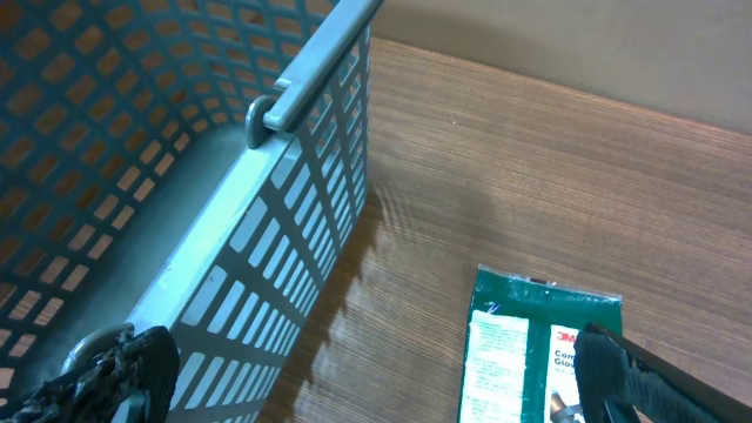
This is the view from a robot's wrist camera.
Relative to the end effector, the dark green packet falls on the right.
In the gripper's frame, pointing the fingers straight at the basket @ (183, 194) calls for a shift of 22.6 cm left and 10.4 cm down.
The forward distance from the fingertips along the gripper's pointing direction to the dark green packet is 21.4 cm.
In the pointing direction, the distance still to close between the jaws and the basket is 33.6 cm.
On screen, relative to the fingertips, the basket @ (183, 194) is higher.
